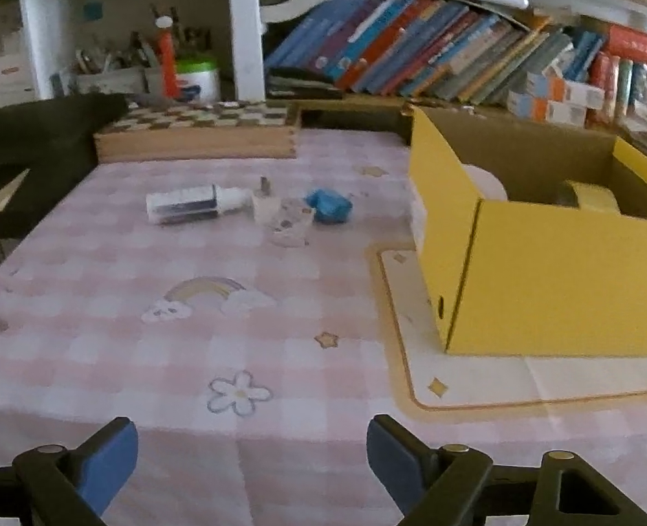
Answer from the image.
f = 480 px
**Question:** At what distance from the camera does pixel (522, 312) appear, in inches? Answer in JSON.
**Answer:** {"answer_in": 12.1}

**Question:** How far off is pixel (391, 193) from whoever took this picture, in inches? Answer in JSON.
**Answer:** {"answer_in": 21.9}

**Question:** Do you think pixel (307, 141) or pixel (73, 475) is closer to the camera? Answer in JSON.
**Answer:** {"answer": "pixel (73, 475)"}

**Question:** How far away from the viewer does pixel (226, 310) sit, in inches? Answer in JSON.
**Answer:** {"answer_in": 14.3}

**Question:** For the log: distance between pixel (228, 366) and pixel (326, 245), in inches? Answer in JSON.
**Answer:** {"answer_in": 6.9}

